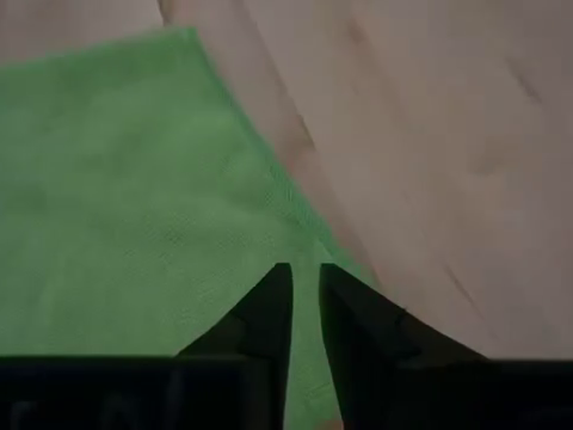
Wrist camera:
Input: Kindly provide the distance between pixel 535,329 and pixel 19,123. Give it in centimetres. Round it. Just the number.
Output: 26
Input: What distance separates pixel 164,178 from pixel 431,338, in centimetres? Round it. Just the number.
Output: 15
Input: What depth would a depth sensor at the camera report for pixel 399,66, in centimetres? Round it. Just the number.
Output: 18
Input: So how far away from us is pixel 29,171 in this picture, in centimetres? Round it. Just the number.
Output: 19
